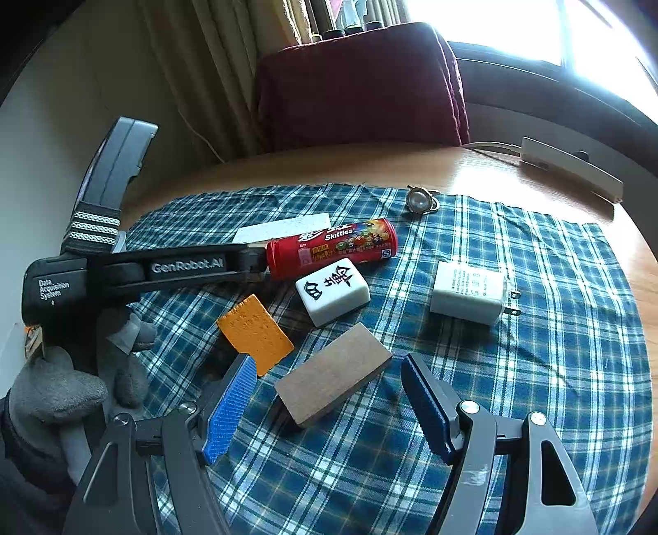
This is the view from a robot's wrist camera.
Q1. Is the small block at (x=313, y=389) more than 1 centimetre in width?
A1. yes

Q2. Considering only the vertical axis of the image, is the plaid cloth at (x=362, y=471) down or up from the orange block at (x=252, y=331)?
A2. down

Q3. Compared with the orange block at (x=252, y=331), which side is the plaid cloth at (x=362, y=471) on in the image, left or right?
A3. right

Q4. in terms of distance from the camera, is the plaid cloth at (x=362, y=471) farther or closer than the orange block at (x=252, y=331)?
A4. closer

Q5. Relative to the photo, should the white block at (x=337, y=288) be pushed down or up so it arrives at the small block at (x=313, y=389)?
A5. down

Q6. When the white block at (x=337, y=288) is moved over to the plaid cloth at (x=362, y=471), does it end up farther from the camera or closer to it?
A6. closer

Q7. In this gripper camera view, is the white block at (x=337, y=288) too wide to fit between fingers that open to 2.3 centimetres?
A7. yes

